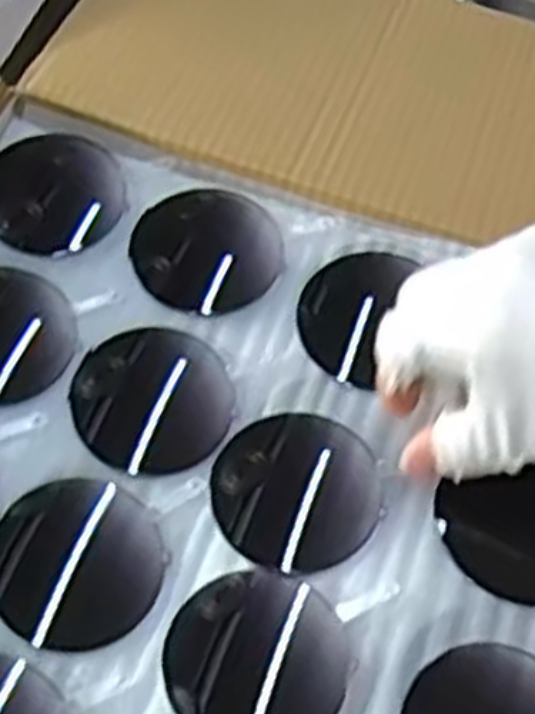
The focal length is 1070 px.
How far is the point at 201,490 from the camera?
1.365 feet

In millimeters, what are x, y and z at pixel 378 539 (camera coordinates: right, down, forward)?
(41, 67, 408)

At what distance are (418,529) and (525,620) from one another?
0.048 m

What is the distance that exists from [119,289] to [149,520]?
0.337ft

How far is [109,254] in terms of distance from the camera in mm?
465

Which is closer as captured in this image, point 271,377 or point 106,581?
point 106,581

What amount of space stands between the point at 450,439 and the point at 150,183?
0.187 m

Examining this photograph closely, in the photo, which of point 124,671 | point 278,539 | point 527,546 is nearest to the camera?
point 124,671

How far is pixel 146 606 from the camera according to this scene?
1.304 ft

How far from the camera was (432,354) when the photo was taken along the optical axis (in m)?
0.375

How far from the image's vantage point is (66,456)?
421mm

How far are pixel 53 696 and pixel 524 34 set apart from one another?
1.323ft

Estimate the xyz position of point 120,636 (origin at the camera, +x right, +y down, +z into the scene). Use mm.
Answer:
(-53, 100, 391)

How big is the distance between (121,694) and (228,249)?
0.262m

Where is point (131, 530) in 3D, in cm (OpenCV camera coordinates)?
(-5.2, 6.6, 41.1)

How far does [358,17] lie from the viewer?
0.564m

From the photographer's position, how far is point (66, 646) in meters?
0.389

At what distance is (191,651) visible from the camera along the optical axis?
497 millimetres

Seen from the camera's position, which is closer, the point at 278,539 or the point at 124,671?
the point at 124,671

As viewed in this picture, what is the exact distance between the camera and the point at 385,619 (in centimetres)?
38.9

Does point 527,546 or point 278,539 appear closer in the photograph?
point 527,546

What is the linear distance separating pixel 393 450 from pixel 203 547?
84 millimetres

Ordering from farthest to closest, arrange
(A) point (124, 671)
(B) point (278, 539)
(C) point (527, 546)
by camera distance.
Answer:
(B) point (278, 539), (C) point (527, 546), (A) point (124, 671)
